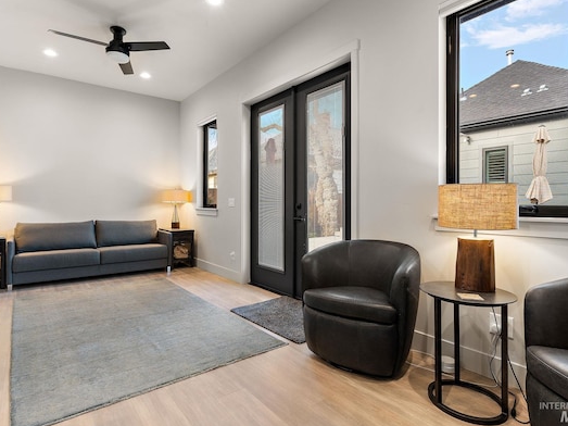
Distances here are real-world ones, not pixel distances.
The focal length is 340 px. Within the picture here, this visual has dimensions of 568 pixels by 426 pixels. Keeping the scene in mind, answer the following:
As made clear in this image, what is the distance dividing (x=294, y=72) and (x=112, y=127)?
3579mm

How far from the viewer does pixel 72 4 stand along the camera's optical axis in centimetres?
316

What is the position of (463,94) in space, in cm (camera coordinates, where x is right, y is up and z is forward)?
(124, 82, 238)

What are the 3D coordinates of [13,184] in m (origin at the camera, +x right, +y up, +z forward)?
(-3.93, 0.42, 4.74)

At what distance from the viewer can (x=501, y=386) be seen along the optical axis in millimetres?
1939

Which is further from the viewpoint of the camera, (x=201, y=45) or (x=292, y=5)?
(x=201, y=45)

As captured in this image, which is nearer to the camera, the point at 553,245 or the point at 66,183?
the point at 553,245

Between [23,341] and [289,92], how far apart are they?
3.48m

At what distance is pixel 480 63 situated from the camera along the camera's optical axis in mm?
2323

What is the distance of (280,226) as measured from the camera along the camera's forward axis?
4094mm

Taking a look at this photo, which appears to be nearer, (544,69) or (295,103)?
(544,69)

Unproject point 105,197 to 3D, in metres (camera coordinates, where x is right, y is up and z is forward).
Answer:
(-2.99, 0.27, 5.53)

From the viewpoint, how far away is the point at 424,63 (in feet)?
8.09

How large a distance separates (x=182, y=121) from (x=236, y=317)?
168 inches

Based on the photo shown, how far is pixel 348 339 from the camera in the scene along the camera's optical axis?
216 centimetres

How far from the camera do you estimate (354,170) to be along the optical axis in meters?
2.98

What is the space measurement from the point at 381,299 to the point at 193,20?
3.29 metres

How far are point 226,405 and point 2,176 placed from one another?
4.91 m

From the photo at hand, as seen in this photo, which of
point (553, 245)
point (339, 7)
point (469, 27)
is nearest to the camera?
point (553, 245)

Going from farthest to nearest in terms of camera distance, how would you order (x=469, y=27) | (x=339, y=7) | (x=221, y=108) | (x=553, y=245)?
(x=221, y=108) → (x=339, y=7) → (x=469, y=27) → (x=553, y=245)

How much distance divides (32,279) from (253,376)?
3.70 m

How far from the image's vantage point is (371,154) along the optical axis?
2844mm

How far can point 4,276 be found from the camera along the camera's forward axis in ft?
13.5
